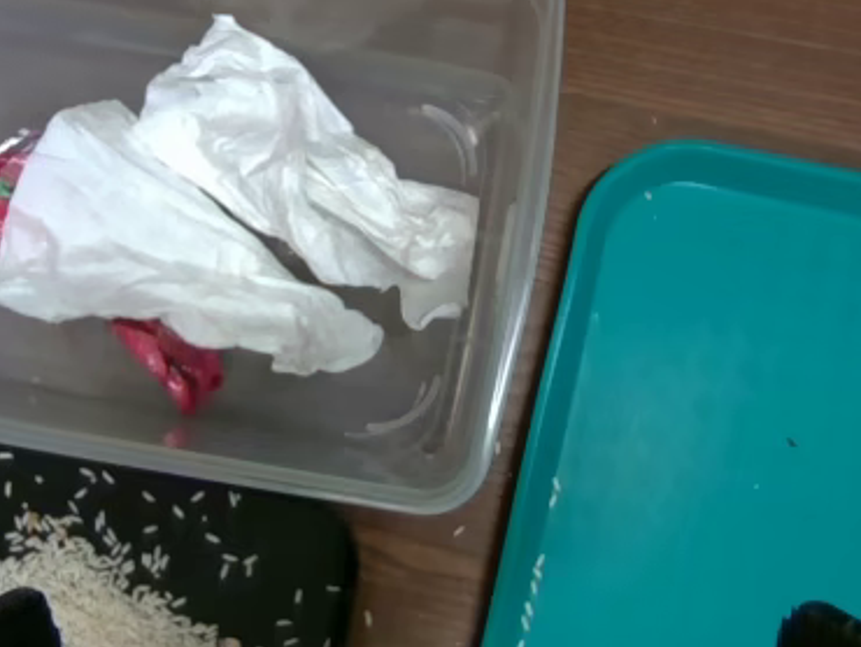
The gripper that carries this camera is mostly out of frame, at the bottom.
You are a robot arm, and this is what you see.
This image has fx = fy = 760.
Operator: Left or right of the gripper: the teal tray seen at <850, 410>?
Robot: Pretty sure it's right.
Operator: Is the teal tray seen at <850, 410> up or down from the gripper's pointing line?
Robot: Move down.
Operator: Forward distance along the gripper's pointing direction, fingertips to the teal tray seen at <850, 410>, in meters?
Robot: Something like 0.213 m.
